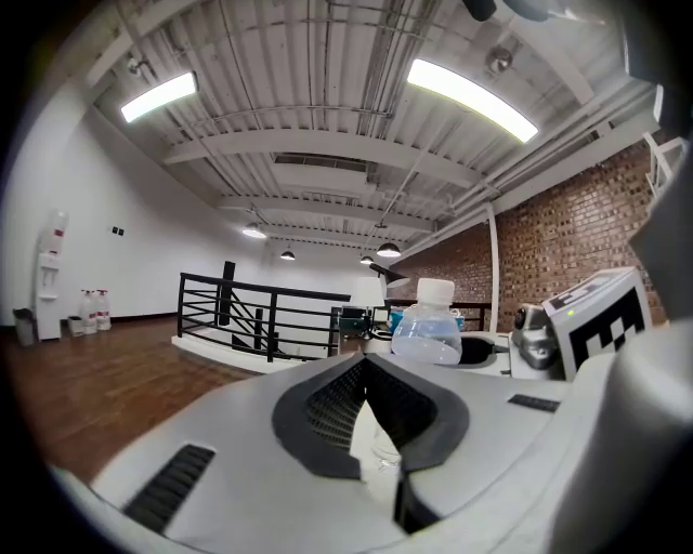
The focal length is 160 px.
Compute the depth of point (355, 209) in camera coordinates. -> Maybe 10.9ft.
Could you work out the distance between point (344, 214) and point (322, 234)? -> Roughly 5.2ft in a straight line.
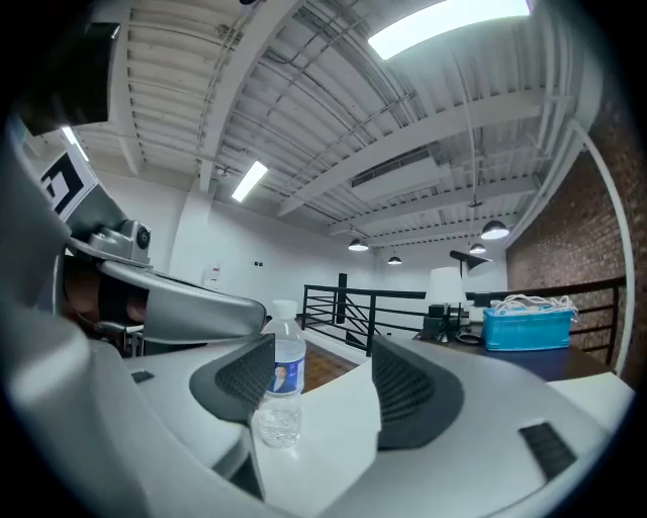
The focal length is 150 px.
Compute the depth of point (403, 293) in camera coordinates. -> Maybe 4.5ft.
Could you work out the distance between point (396, 216) and point (304, 260)? -> Roughly 8.3ft in a straight line.
